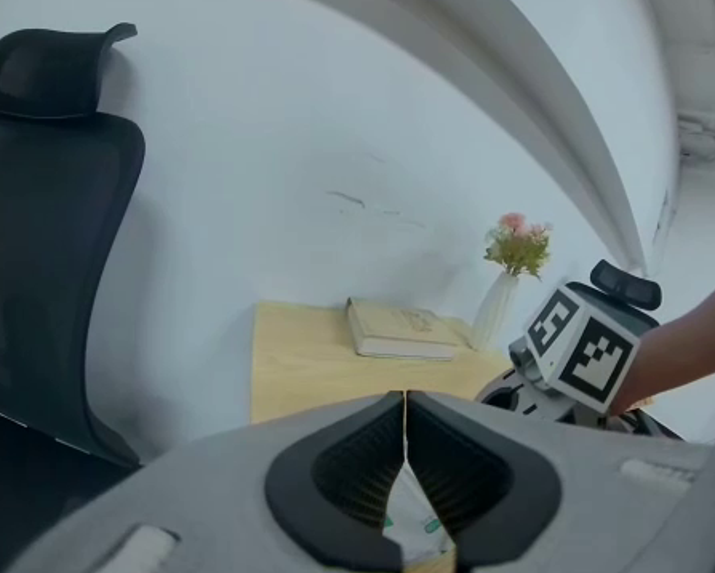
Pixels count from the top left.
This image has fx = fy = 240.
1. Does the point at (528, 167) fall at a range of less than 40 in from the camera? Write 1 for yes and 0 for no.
1
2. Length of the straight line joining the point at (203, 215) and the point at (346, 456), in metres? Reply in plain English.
Going straight from the point at (203, 215) to the point at (346, 456) covers 0.487 m.
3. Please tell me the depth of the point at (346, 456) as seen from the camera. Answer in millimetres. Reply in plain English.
The camera sees the point at (346, 456) at a depth of 67 mm.
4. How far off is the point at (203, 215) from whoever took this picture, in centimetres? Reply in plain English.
The range from the camera to the point at (203, 215) is 42.0 cm.
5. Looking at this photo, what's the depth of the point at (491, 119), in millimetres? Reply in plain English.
Along the camera's viewing axis, the point at (491, 119) is 495 mm out.
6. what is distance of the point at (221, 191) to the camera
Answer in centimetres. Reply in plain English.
Seen from the camera, the point at (221, 191) lies at a depth of 41.3 cm.
